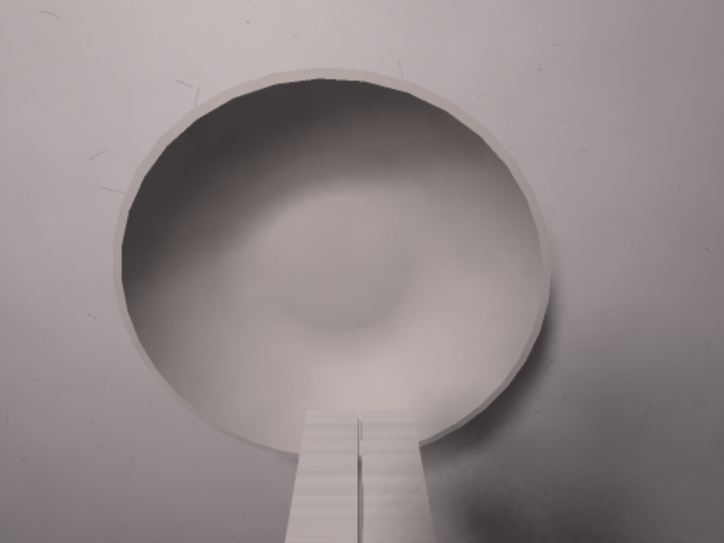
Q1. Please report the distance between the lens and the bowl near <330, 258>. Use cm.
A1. 18.7 centimeters

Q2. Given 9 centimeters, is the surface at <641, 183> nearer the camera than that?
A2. No

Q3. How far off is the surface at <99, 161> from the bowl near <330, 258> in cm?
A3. 10.2 centimeters

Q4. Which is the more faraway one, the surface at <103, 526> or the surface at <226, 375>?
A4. The surface at <103, 526>

